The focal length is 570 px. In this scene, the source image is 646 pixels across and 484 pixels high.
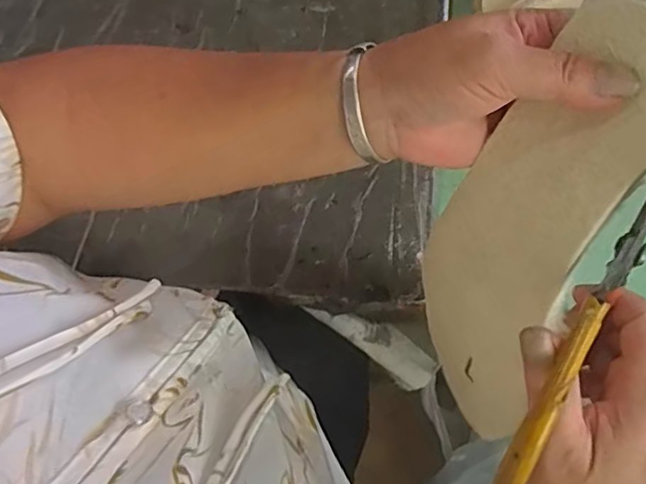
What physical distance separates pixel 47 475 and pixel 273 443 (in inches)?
3.65

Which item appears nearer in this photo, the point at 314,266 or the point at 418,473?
the point at 314,266

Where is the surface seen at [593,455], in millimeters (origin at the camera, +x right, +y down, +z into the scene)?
(116, 89, 240)

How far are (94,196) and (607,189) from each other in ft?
0.880

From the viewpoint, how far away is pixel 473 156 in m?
0.271

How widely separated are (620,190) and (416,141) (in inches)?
3.72

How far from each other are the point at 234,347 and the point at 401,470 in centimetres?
80.8

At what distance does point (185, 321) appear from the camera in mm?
323

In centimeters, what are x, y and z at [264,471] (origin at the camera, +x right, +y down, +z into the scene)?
(-2.3, 10.1, 28.5)

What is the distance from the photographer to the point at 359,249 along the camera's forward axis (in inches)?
18.69

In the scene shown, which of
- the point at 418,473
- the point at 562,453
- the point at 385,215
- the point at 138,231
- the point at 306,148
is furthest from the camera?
the point at 418,473

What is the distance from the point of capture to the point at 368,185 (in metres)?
0.488

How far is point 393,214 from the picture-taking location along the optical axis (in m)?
0.473

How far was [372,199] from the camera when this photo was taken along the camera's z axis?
1.590 feet

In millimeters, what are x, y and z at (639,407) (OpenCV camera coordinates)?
(136, 71, 237)

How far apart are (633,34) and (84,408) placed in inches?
10.96

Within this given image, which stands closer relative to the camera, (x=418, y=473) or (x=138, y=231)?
(x=138, y=231)

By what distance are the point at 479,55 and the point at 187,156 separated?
15.6cm

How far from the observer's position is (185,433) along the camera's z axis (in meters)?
0.276

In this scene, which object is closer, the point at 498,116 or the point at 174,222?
the point at 498,116

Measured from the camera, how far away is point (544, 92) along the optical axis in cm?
22.0

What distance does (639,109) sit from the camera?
0.211 m

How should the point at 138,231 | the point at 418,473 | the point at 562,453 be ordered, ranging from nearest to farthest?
the point at 562,453
the point at 138,231
the point at 418,473
